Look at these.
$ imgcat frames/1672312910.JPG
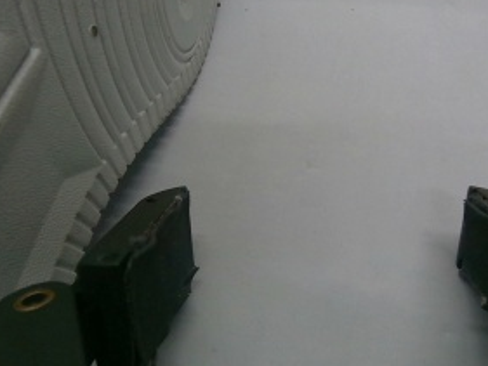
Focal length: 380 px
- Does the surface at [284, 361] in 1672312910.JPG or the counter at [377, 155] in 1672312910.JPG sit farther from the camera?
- The counter at [377, 155] in 1672312910.JPG is farther.
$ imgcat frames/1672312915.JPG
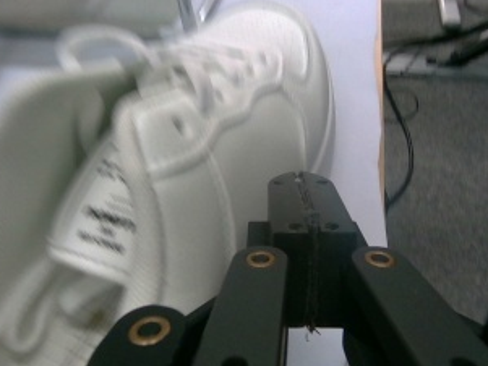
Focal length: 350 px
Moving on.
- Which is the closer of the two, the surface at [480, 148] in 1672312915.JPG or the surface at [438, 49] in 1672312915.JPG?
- That would be the surface at [480, 148] in 1672312915.JPG.
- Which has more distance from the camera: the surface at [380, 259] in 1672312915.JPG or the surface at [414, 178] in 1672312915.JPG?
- The surface at [414, 178] in 1672312915.JPG sits farther back.
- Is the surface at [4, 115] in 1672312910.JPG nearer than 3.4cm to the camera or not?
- no
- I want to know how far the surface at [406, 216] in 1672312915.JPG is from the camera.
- About 89.1cm.
